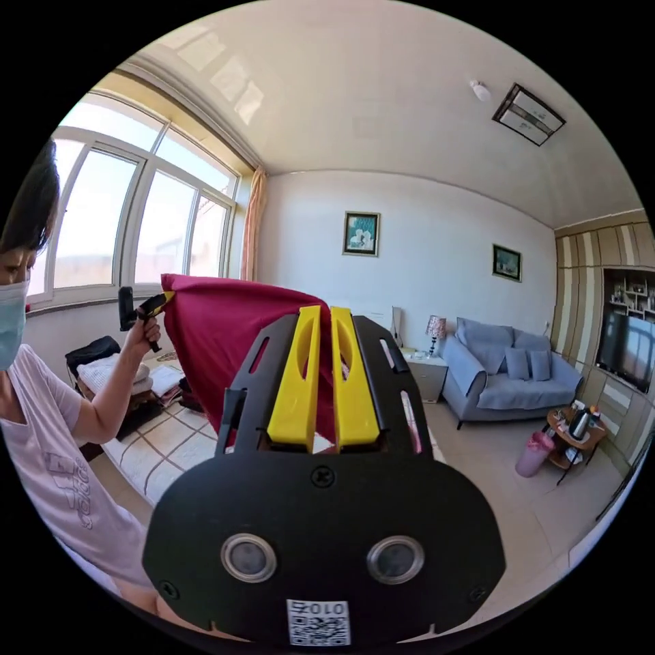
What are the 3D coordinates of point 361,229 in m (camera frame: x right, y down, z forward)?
(0.470, -1.374, 2.307)

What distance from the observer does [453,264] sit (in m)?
2.144

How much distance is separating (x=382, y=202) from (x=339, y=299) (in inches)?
58.52

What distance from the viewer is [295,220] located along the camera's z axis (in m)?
2.413

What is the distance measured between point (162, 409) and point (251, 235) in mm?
2314

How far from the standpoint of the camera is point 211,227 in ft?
6.696

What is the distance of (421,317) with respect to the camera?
234.3 cm

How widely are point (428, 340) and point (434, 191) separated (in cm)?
214.2

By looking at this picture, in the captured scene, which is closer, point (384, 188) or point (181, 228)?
point (181, 228)

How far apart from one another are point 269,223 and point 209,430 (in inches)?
107.54

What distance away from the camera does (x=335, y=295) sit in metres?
2.510

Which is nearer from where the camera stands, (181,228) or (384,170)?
(181,228)

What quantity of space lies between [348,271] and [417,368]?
1.497m

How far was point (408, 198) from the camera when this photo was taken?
2101mm

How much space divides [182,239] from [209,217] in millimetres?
578

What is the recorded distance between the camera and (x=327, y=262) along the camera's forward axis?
2.453 meters

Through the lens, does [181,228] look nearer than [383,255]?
Yes

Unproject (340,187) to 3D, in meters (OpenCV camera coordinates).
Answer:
(0.188, -2.037, 2.234)

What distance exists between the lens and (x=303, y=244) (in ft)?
8.075

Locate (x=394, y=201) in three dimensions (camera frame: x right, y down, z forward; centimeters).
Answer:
(91.7, -178.4, 214.8)

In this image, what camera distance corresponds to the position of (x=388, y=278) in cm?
235.3
